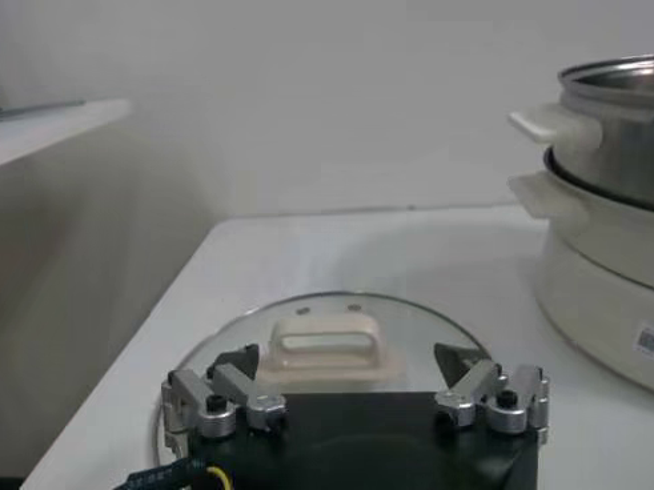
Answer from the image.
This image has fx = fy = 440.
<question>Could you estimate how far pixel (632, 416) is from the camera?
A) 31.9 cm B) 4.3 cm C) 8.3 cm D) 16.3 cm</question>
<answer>A</answer>
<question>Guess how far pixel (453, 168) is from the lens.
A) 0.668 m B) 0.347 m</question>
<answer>A</answer>
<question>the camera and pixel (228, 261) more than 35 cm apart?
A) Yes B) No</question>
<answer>A</answer>
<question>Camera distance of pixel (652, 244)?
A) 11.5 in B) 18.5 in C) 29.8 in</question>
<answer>A</answer>
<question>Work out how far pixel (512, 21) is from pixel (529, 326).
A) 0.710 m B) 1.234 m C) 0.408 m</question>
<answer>C</answer>
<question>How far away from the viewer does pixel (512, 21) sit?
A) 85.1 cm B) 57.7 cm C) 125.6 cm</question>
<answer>B</answer>
